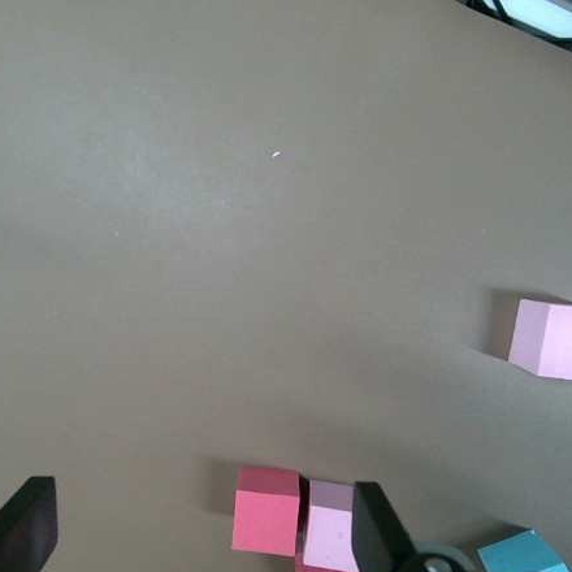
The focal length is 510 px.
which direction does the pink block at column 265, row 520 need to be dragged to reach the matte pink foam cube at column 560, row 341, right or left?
Right.
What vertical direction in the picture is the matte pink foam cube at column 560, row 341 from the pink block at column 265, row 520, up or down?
Up.
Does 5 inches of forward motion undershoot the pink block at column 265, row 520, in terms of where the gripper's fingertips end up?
Yes.
